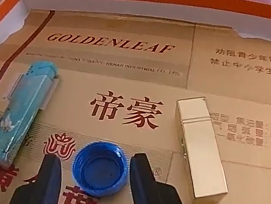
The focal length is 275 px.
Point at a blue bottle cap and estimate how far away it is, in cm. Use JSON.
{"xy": [100, 168], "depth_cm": 15.3}
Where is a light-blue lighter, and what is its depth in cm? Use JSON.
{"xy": [23, 116], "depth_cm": 17.7}
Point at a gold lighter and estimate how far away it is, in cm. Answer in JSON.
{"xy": [203, 148], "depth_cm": 13.6}
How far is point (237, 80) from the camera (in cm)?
18.3
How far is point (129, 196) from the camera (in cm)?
14.6
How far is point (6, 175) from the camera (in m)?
0.17
